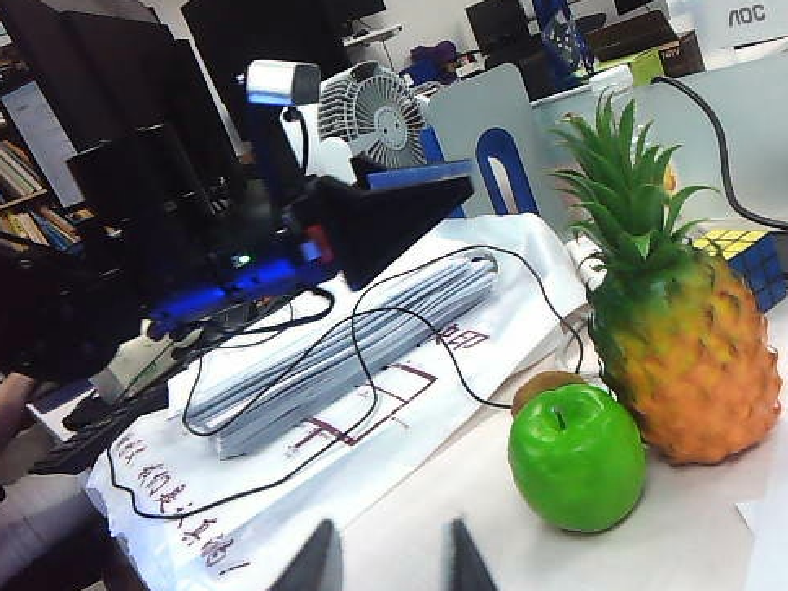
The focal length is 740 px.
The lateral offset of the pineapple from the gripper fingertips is 4.9 inches right.
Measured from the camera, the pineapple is 16.3 inches away.
